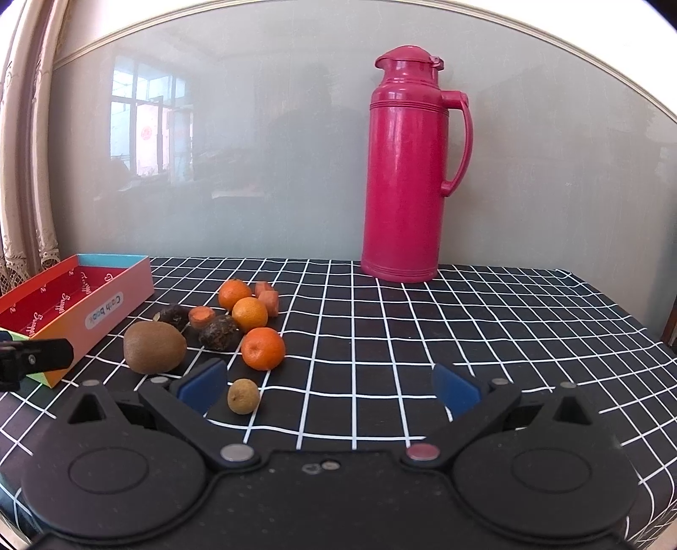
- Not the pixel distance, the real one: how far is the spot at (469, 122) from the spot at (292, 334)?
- Around 391 mm, point to point.
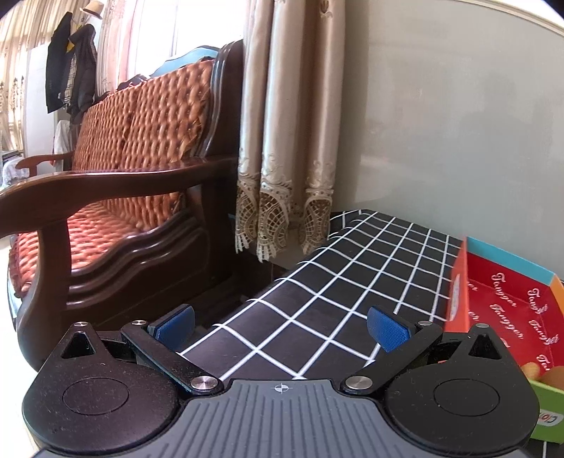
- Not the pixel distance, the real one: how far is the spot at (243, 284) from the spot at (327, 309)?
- Around 552 mm, point to point.
